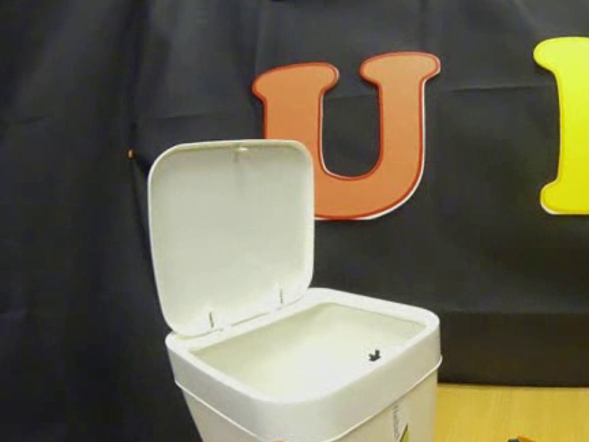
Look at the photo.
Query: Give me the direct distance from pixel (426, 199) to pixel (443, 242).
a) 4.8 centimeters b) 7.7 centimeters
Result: b
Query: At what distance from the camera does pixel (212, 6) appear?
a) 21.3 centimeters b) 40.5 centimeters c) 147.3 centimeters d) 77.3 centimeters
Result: d
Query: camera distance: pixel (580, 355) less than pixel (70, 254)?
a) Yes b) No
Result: a
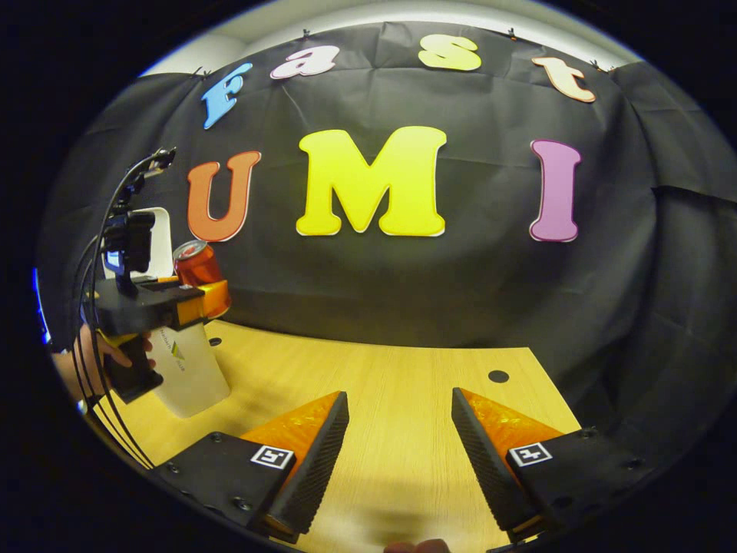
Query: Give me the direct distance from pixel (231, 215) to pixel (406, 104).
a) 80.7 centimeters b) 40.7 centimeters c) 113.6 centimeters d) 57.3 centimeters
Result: d
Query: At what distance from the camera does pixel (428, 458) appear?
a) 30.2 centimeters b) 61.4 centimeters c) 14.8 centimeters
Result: a
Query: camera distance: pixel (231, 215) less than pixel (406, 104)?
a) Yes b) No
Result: b
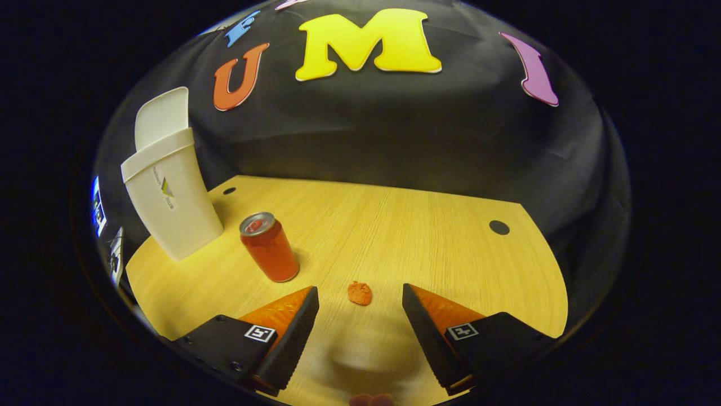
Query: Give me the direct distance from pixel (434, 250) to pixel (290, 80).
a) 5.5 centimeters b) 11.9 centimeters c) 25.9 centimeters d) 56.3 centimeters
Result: d
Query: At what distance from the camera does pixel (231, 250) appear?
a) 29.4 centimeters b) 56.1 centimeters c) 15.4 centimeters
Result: a
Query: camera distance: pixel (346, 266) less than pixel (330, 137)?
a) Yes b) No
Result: a
